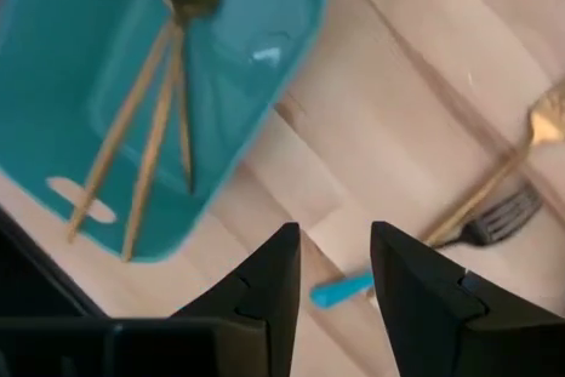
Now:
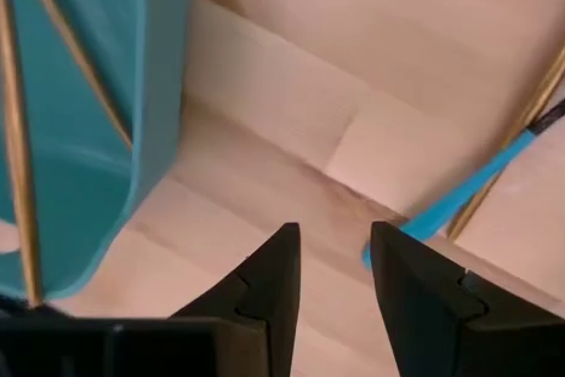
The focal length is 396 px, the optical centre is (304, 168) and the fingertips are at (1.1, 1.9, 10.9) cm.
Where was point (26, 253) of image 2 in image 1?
[132, 227]
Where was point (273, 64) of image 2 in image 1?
[301, 162]
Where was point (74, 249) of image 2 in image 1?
[157, 234]
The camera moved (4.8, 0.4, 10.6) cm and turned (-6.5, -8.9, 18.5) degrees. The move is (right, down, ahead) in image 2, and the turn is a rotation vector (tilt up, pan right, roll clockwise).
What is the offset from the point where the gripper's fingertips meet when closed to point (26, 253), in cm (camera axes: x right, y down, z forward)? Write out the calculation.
In image 1: (132, 227)
Lens distortion: small
Corrected for the turn = (132, 227) rotated by (6.5, 8.9, -18.5) degrees = (221, 219)
Parallax in x = 221 − 26 = 195 px
Pixels from centre = 221 − 304 = -83 px
Depth = (focal length × move right − pixels from centre × move ahead) / parallax = (396 × 4.8 − (-83) × 10.6) / 195 = (1900.8 − (-879.8)) / 195 = 2780.6 / 195 = 14.3 cm
Right of the camera ≈ -10.2 cm
Down from the camera ≈ 3.1 cm
From the fingertips = (right, down, depth) − fingertips = (-10.2, 3.1, 14.3) − (1.1, 1.9, 10.9) = (-11.3, 1.2, 3.4) cm
If I closed now, would that point be between the fingertips? no
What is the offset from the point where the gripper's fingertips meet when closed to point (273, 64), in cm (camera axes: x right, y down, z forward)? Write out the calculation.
In image 1: (301, 162)
Lens distortion: small
Corrected for the turn = (301, 162) rotated by (6.5, 8.9, -18.5) degrees = (353, 108)
Parallax in x = 353 − 273 = 80 px
Pixels from centre = 353 − 304 = 49 px
Depth = (focal length × move right − pixels from centre × move ahead) / parallax = (396 × 4.8 − 49 × 10.6) / 80 = (1900.8 − 519.4) / 80 = 1381.4 / 80 = 17.3 cm
Right of the camera = (x − centre x) × depth / focal length = (273 − 304) × 17.3 / 396 = -1.4 cm
Down from the camera = (y − centre y) × depth / focal length = (64 − 168) × 17.3 / 396 = -4.5 cm
From the fingertips = (right, down, depth) − fingertips = (-1.4, -4.5, 17.3) − (1.1, 1.9, 10.9) = (-2.5, -6.4, 6.4) cm
If I closed now, would that point be between the fingertips? no
